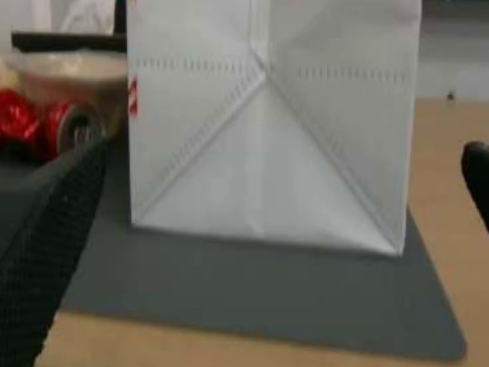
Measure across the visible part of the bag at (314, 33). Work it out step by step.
Physical size ≈ 18.9 cm
Opposite edges: (127, 33), (419, 33)
Size in the image = 419 - 127 = 292 px
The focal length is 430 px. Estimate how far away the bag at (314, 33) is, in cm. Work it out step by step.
Distance from the camera = focal length * physical size / size in the image = 430 * 18.9 / 292 = 27.8 cm
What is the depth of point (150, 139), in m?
0.307
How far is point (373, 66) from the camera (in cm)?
27.1
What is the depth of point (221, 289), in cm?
26.2
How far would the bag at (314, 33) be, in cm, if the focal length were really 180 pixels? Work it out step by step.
Distance from the camera = focal length * physical size / size in the image = 180 * 18.9 / 292 = 11.7 cm
